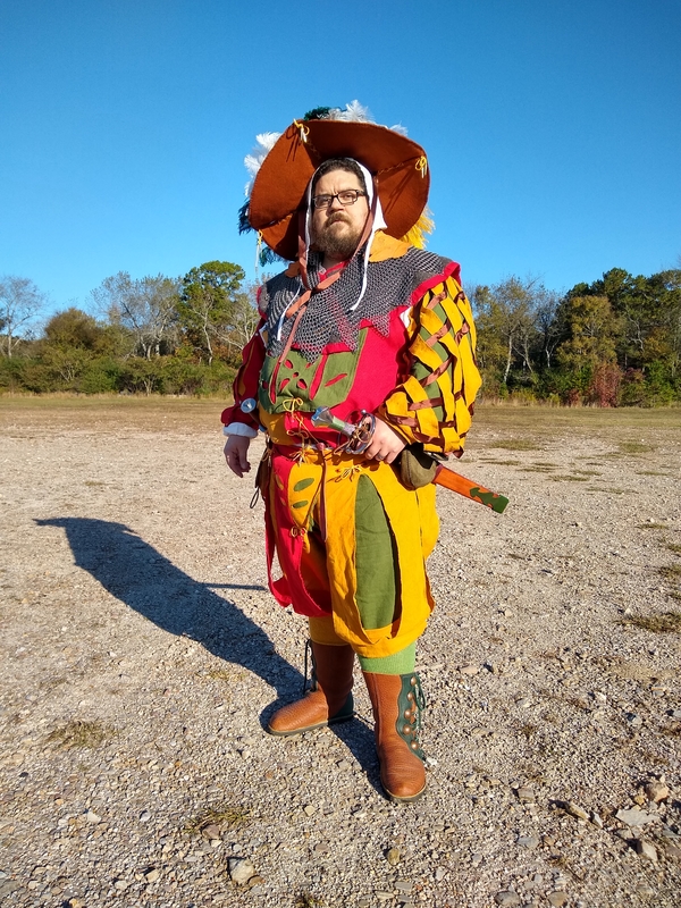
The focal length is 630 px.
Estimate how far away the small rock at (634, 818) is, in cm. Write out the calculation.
Opposite edges: (616, 816), (658, 818)
True size ≈ 13.4 cm
Apparent size = √((658 − 616)² + (818 − 816)²) = 42 px
Distance = focal length × true size / apparent size = 630 × 13.4 / 42 = 201.0 cm
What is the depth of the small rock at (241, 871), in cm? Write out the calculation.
Opposite edges: (227, 871), (256, 871)
True size ≈ 8.1 cm
Apparent size = 256 − 227 = 29 px
Distance = focal length × true size / apparent size = 630 × 8.1 / 29 = 176.0 cm
